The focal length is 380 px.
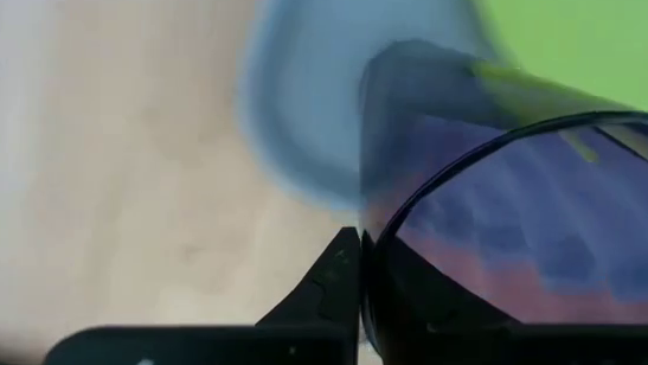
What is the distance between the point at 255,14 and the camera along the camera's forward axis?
0.218m

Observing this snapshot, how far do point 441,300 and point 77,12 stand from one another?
0.248m

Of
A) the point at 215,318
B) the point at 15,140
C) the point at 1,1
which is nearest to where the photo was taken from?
the point at 1,1

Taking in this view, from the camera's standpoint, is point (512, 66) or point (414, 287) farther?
point (512, 66)

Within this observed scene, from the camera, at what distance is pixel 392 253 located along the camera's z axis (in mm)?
84

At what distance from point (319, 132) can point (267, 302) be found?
0.145m

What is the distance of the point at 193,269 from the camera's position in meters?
0.288

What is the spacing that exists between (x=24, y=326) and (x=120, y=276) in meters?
0.097

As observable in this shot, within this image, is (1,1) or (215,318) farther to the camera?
(215,318)

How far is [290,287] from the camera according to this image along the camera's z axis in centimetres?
29.6

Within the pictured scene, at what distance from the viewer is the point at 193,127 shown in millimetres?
244

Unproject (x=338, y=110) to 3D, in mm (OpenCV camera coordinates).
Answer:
(9, -45, 240)

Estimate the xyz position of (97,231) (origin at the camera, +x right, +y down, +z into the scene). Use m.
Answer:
(-0.160, 0.035, 0.273)

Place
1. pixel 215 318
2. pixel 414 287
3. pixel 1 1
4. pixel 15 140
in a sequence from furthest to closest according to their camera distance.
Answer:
pixel 215 318
pixel 15 140
pixel 1 1
pixel 414 287

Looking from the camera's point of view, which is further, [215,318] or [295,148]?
[215,318]

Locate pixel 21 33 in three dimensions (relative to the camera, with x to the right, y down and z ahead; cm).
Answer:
(-17.2, -8.5, 22.0)

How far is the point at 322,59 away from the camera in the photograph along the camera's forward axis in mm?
227

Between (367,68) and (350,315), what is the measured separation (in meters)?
0.194

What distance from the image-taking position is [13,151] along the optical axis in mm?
248

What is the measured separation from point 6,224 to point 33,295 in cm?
6.2

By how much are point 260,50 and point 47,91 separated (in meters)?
0.133

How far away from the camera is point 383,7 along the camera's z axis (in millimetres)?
216

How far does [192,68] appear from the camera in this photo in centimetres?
22.9
